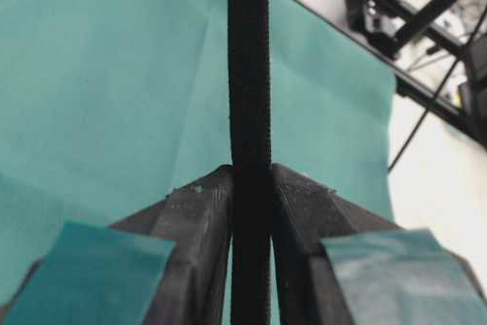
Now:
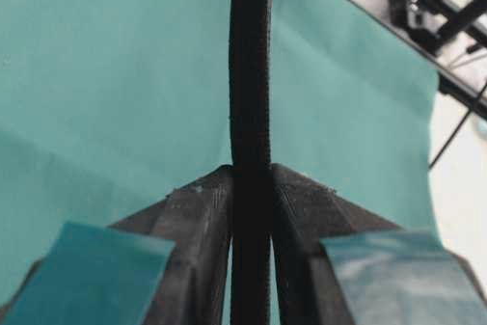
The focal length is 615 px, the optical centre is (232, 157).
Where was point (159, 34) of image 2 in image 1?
[111, 47]
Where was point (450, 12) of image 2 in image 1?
[408, 14]
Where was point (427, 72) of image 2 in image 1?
[385, 75]
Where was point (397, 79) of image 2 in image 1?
[355, 84]
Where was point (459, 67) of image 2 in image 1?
[418, 70]
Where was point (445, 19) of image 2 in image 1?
[402, 22]
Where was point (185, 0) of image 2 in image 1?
[138, 12]
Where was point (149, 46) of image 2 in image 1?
[101, 60]
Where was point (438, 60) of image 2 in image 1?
[396, 63]
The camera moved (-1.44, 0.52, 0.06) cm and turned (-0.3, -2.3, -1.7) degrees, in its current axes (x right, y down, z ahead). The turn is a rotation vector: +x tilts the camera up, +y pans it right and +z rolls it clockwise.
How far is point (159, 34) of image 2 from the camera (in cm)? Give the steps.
In image 1: (111, 47)
Lens distortion: small
Corrected for the turn = (111, 47) rotated by (0.3, 2.3, 1.7) degrees = (140, 41)
Parallax in x = 140 − 159 = -19 px
Pixels from centre = 140 − 232 = -92 px
Depth = (focal length × move right − pixels from centre × move ahead) ÷ parallax = (615 × (-1.44) − (-92) × 0.06) ÷ (-19) = (-885.6 − (-5.52)) ÷ (-19) = -880.08 ÷ (-19) = 46.3 cm
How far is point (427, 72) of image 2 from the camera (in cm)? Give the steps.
In image 1: (385, 75)
Lens distortion: small
Corrected for the turn = (385, 75) rotated by (0.3, 2.3, 1.7) degrees = (414, 76)
Parallax in x = 414 − 427 = -13 px
Pixels from centre = 414 − 232 = 182 px
Depth = (focal length × move right − pixels from centre × move ahead) ÷ parallax = (615 × (-1.44) − 182 × 0.06) ÷ (-13) = (-885.6 − 10.92) ÷ (-13) = -896.52 ÷ (-13) = 69.0 cm
